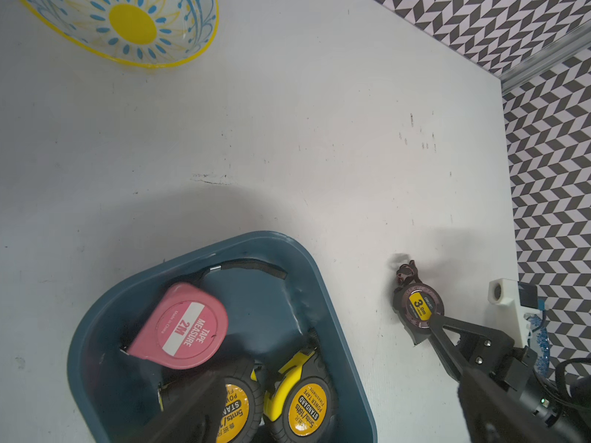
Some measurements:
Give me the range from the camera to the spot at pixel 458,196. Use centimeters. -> approximately 45.4 centimeters
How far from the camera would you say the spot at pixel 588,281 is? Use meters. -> approximately 0.451 meters
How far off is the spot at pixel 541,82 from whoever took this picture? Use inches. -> approximately 20.6 inches
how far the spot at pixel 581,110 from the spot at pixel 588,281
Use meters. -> approximately 0.343 meters
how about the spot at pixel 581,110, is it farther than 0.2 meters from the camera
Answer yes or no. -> yes
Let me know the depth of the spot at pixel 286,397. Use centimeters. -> approximately 21.9 centimeters
